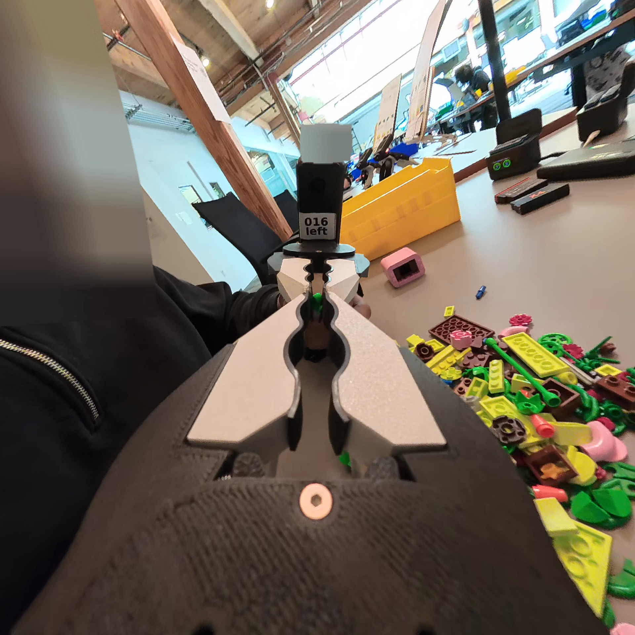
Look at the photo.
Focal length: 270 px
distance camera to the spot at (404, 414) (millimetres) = 71
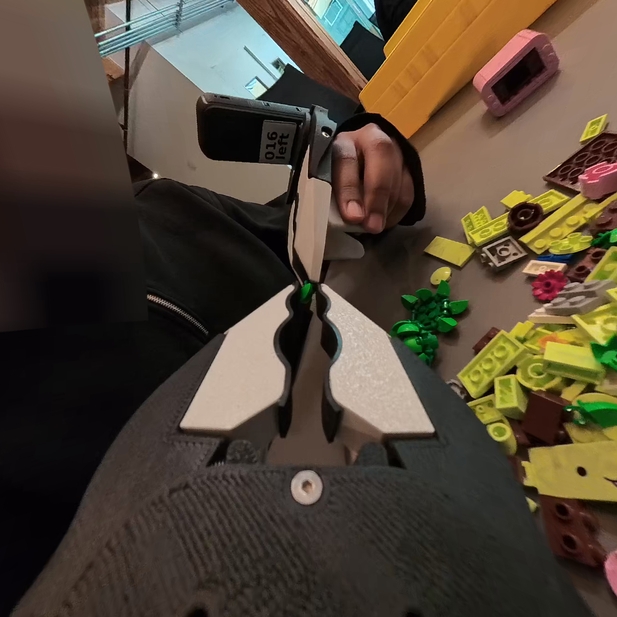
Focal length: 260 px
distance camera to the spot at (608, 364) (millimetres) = 83
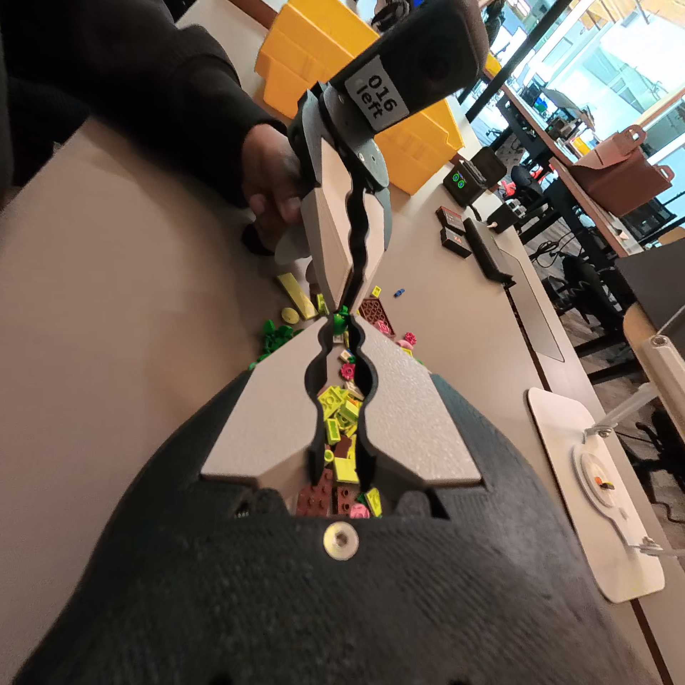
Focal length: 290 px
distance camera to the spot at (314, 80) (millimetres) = 362
